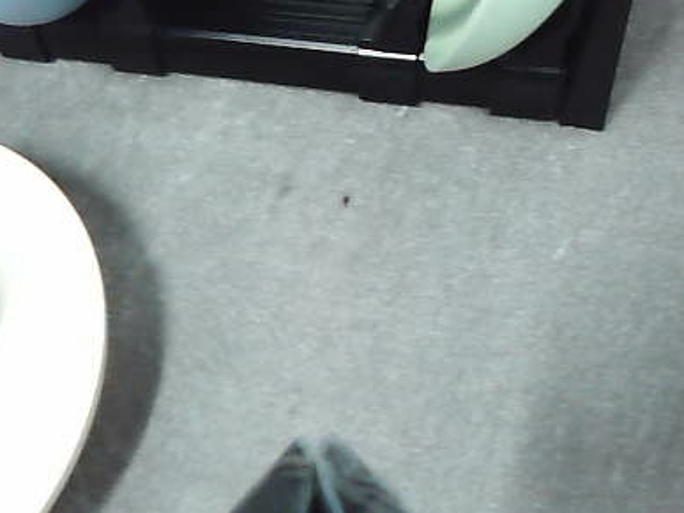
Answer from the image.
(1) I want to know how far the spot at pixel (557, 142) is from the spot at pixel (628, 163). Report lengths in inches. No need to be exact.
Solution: 1
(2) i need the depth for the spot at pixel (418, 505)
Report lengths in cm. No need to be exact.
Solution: 24
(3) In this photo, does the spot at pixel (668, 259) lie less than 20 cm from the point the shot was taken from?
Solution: nope
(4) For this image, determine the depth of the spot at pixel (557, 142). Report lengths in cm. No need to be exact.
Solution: 30
